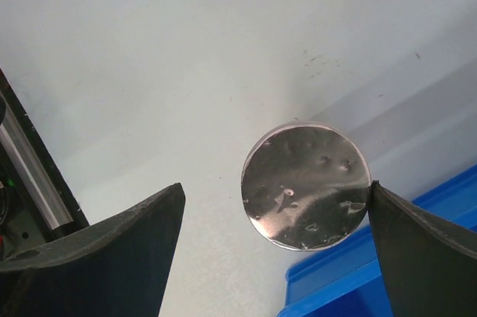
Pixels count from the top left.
With the gripper as reference, the blue tray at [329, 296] sits to the right.
The range from the camera to the blue tray is 20.7 cm.
